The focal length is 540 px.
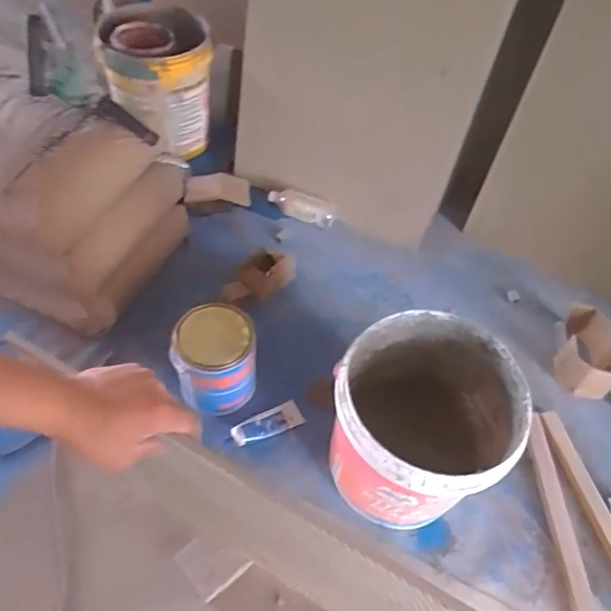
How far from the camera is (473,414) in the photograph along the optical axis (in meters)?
1.045

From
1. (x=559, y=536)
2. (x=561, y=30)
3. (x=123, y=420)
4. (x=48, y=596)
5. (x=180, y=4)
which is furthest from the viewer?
(x=180, y=4)

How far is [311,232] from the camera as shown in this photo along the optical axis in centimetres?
149.5

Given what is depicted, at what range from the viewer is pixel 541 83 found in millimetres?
1324

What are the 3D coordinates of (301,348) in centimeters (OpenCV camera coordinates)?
(-0.9, 10.1, 126.7)

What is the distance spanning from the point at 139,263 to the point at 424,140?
814 mm

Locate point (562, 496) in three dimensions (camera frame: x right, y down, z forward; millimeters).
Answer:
(530, 394, 1118)

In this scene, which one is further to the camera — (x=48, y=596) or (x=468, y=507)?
(x=468, y=507)

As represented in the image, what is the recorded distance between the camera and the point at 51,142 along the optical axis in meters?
1.032

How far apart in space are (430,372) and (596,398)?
484 millimetres

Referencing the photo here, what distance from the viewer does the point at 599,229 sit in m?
1.482

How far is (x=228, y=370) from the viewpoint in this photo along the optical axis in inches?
40.24

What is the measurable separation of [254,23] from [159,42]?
274 millimetres

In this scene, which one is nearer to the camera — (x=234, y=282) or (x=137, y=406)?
(x=137, y=406)

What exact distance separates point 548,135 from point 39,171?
4.004 feet

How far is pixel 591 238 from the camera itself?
1.493 m

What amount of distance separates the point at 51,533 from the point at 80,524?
5.6 centimetres

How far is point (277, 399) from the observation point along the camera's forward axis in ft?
3.944

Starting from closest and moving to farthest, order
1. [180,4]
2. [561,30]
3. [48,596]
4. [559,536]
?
[48,596] < [559,536] < [561,30] < [180,4]

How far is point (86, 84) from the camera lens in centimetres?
101.7

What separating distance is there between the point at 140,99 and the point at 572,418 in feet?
4.259

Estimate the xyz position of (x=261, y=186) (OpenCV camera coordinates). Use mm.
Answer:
(-127, -341, 1558)

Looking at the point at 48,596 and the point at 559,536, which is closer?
the point at 48,596
